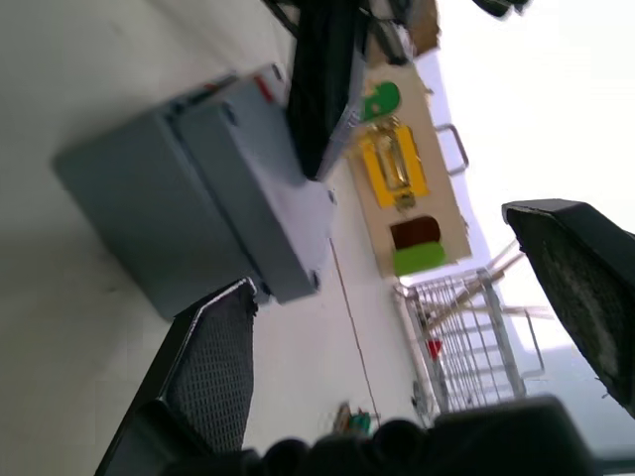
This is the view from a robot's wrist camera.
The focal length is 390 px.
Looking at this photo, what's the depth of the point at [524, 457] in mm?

Approximately 42 mm.

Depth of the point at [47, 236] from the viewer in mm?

Roughly 104 mm from the viewpoint.

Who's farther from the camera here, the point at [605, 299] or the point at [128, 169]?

It would be the point at [128, 169].

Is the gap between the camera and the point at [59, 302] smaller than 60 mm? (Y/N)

N

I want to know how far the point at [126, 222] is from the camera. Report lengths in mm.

Roughly 119 mm from the viewpoint.

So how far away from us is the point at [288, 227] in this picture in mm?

Estimated at 124 mm.

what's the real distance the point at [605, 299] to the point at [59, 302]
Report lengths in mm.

Straight line: 127 mm.

